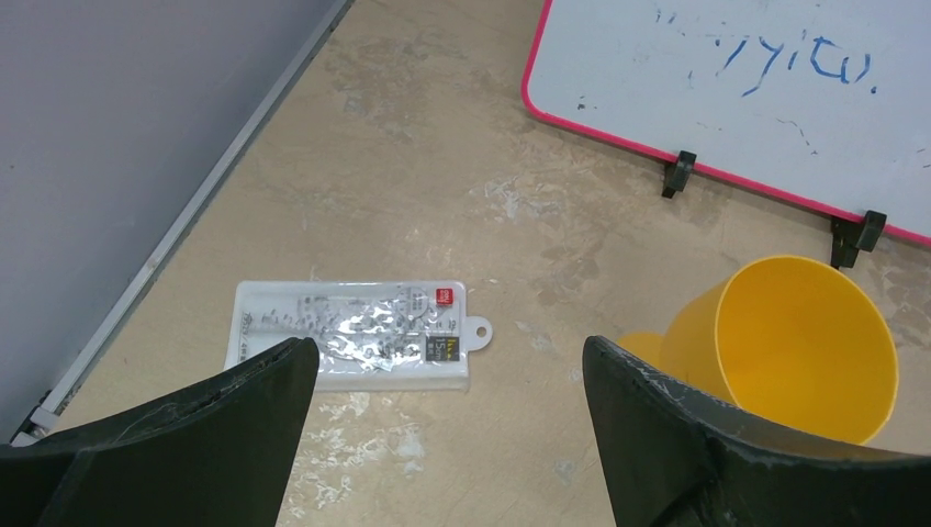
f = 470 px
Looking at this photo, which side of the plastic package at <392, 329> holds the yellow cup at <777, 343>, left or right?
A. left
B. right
B

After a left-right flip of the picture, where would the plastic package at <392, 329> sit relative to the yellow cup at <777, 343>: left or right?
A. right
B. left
A

